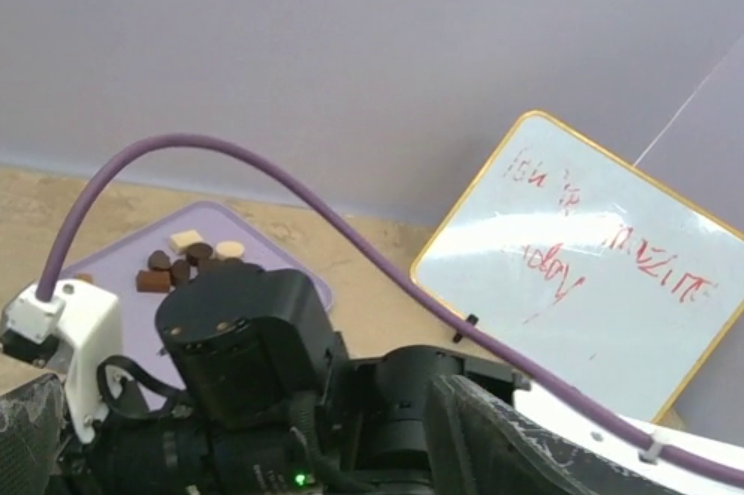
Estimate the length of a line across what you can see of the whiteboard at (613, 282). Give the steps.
Physical size ≈ 34.7 cm
Opposite edges: (466, 192), (715, 345)
Size in the image = √((715 − 466)² + (345 − 192)²) = 292 px
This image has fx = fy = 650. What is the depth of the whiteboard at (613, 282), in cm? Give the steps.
Distance from the camera = focal length × physical size / size in the image = 650 × 34.7 / 292 = 77.2 cm
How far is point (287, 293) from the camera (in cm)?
26.8
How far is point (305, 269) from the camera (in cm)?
80.6
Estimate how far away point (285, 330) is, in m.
0.261
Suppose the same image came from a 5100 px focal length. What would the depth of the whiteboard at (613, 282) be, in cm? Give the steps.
Distance from the camera = focal length × physical size / size in the image = 5100 × 34.7 / 292 = 606.1 cm
